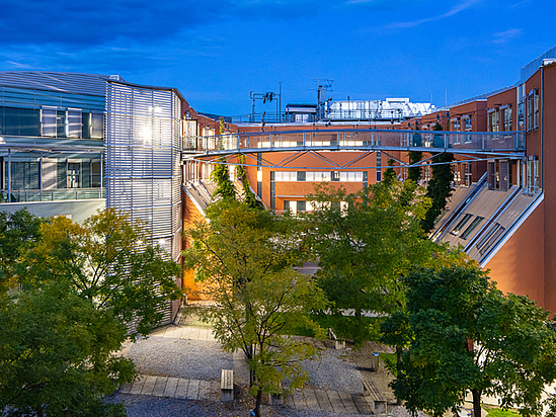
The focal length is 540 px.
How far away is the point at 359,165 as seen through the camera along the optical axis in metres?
60.1

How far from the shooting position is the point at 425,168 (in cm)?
5173

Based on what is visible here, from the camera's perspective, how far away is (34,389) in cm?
1158

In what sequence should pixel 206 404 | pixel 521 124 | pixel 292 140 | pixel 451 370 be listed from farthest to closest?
pixel 292 140 → pixel 521 124 → pixel 206 404 → pixel 451 370

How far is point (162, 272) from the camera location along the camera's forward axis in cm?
2366

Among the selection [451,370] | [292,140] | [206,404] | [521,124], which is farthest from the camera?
[292,140]

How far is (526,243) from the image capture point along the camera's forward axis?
959 inches

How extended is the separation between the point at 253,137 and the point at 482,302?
23.0m

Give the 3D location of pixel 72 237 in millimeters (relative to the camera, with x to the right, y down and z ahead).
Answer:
(-8248, 1163, 23174)

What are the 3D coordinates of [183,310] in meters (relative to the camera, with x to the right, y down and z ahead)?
(-4.84, 5.31, 29.16)

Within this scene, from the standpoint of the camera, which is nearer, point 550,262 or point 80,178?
point 550,262

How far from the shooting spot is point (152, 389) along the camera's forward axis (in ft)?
77.8

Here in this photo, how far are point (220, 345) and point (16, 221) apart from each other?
1174cm

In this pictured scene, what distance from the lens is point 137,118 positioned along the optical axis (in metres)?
31.6

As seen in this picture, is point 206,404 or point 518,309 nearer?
point 518,309

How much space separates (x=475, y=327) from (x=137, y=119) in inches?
909

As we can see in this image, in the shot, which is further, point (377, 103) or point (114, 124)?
point (377, 103)

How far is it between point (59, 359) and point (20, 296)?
5892 millimetres

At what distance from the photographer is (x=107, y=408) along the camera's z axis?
44.2ft

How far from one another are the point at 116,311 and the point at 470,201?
25.0m

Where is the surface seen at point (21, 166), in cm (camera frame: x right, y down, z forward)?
(-1372, -229, 3120)

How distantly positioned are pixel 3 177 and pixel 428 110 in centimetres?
5074

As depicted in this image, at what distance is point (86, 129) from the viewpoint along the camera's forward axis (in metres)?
32.2
